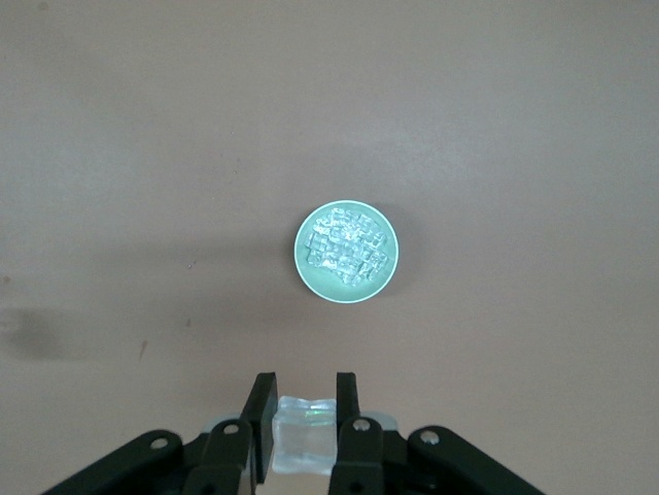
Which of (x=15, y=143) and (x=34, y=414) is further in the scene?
(x=34, y=414)

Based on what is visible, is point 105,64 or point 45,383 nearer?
point 105,64

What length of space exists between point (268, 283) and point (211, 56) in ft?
1.05

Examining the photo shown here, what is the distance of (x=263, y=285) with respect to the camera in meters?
0.58

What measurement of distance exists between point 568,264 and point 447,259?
0.17 m

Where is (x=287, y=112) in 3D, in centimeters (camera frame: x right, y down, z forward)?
(-6.0, -18.6, 54.3)

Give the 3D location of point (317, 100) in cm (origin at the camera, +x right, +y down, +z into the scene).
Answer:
(-1.9, -20.1, 53.9)

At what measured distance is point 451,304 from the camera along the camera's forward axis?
0.57 meters

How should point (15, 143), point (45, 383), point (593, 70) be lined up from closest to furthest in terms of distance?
point (593, 70) < point (15, 143) < point (45, 383)

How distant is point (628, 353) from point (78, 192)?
0.83 meters

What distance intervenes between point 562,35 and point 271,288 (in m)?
0.52

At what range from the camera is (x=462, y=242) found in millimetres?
560

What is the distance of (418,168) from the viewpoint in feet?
1.80

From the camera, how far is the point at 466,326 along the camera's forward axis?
22.75 inches

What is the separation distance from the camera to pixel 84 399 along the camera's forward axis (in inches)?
24.28

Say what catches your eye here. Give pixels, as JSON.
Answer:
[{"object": "clear ice chunk", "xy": [305, 432]}]

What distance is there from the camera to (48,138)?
1.836 ft

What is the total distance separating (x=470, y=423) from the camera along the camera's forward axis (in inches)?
23.67
